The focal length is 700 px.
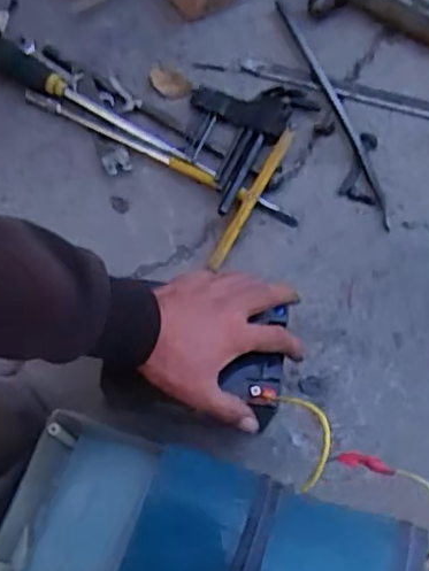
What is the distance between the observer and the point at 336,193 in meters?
0.755

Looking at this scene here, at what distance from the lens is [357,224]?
0.742 metres

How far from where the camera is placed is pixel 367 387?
0.673m

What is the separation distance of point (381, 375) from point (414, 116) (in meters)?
0.297

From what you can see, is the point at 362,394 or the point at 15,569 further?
the point at 362,394

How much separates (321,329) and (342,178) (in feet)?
0.557

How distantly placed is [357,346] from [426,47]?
369mm

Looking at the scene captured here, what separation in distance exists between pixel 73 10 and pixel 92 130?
156mm

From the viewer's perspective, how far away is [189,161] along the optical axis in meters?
0.746

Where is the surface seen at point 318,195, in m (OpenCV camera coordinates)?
(0.108, -0.093, 0.754)

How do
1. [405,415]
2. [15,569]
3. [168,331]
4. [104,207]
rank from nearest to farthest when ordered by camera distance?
[168,331] → [15,569] → [405,415] → [104,207]

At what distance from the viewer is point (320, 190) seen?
2.477 ft

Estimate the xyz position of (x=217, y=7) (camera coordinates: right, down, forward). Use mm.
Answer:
(3, -317, 828)

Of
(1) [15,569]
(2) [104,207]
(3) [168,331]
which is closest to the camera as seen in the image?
(3) [168,331]

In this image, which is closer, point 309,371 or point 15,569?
point 15,569

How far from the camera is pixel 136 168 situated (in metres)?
0.743

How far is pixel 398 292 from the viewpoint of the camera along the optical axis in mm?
716

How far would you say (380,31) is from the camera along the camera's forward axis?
0.837m

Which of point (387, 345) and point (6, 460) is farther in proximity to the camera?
point (387, 345)

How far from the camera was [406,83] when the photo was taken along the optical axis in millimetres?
810

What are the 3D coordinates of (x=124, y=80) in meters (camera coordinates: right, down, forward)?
(-0.101, -0.228, 0.798)

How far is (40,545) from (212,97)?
493 millimetres

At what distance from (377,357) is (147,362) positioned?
27.0cm
